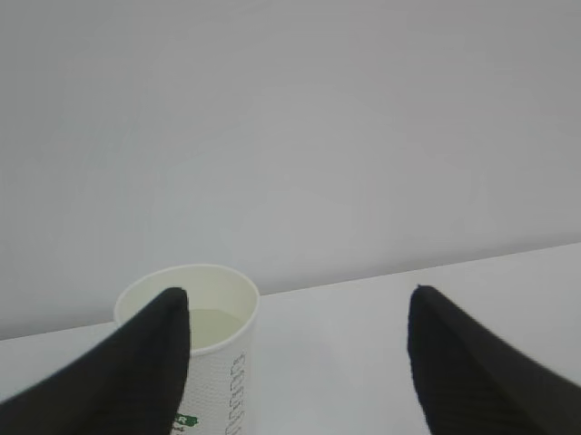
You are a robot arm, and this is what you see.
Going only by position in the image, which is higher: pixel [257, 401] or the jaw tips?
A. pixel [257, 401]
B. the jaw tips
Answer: B. the jaw tips
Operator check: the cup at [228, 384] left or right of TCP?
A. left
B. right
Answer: A. left
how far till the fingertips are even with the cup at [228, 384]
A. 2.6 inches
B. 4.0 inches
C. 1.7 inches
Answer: B. 4.0 inches
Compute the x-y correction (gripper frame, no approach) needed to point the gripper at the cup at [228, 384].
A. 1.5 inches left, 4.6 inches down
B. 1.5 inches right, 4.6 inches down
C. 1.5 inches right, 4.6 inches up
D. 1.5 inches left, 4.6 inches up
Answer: A. 1.5 inches left, 4.6 inches down
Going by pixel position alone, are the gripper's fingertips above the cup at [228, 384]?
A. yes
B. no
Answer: A. yes
